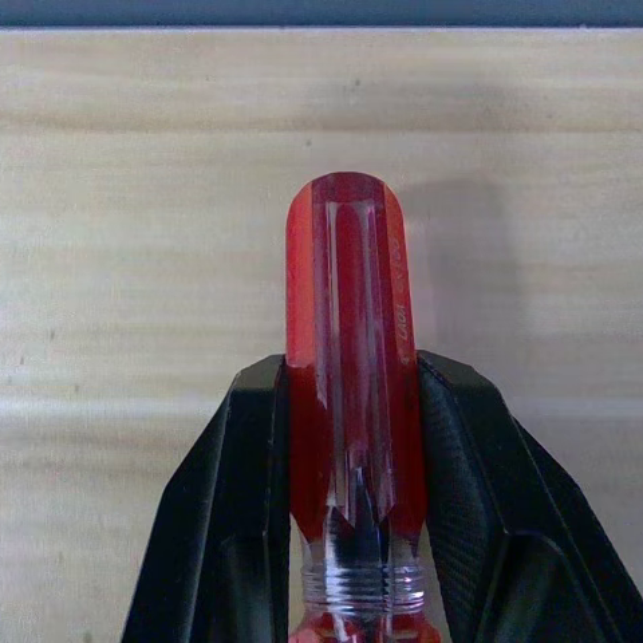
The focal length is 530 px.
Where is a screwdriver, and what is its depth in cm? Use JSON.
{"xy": [352, 402], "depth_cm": 8.3}
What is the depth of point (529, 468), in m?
0.065
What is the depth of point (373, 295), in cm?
9.0
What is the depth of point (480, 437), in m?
0.069
